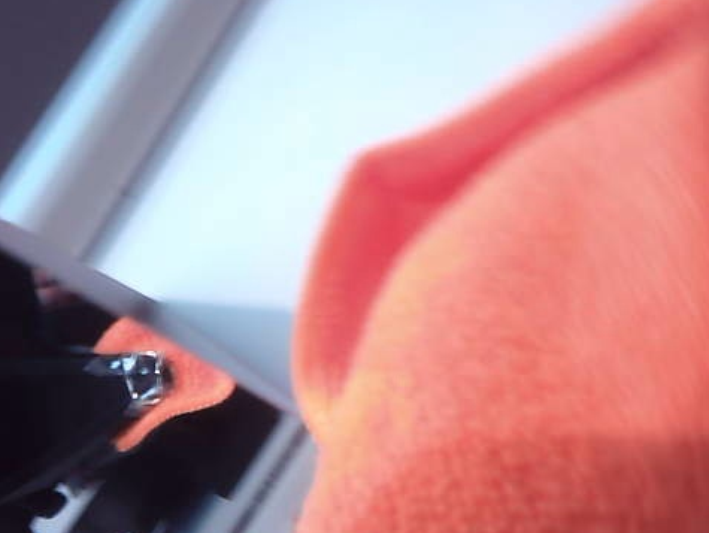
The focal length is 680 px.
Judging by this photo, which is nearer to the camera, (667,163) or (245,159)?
(667,163)

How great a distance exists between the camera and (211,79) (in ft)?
1.43

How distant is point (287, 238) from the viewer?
0.31 m

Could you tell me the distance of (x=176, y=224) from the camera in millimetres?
374

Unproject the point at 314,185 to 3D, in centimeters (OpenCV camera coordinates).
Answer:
(-1.9, -3.8, 32.0)

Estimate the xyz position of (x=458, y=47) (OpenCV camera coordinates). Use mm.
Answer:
(47, -99, 308)

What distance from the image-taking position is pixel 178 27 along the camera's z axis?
1.656 ft

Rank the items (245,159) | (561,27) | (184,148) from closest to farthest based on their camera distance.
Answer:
(561,27)
(245,159)
(184,148)

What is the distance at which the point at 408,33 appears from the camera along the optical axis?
33.7 cm

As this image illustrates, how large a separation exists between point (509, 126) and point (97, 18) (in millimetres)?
422

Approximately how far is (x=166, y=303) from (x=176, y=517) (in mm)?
119

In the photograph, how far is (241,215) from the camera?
34.3 cm

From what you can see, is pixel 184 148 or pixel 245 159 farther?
pixel 184 148

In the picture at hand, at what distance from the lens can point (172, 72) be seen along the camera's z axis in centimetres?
47.4

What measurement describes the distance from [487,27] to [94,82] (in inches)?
12.78

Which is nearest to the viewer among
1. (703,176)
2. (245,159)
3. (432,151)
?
(703,176)

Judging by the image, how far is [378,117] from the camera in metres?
0.32

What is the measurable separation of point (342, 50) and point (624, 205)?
0.28m

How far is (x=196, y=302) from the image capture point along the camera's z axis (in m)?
0.33

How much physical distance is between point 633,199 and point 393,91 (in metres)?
0.22

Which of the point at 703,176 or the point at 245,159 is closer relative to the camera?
the point at 703,176

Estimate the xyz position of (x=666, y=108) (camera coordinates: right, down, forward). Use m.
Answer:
(0.061, -0.031, 0.132)
